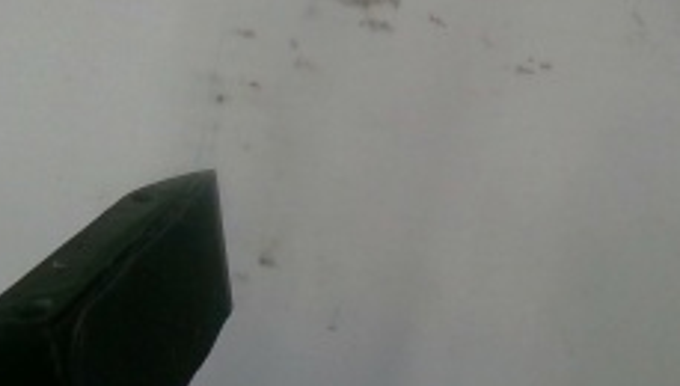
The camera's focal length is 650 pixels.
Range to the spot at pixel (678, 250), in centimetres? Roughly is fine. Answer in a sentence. In this image, the depth of the spot at pixel (678, 250) is roughly 27 centimetres.
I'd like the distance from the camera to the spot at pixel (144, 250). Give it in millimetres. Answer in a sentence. The spot at pixel (144, 250) sits 76 millimetres from the camera.
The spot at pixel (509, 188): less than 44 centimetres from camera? Yep.
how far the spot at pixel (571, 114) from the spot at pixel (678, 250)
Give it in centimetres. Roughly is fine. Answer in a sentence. Going straight from the spot at pixel (571, 114) to the spot at pixel (678, 250) covers 8 centimetres.
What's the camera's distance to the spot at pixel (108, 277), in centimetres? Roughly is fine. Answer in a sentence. From the viewpoint of this photo, the spot at pixel (108, 277) is 7 centimetres away.
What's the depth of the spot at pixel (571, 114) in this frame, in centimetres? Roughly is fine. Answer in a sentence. The distance from the camera to the spot at pixel (571, 114) is 27 centimetres.
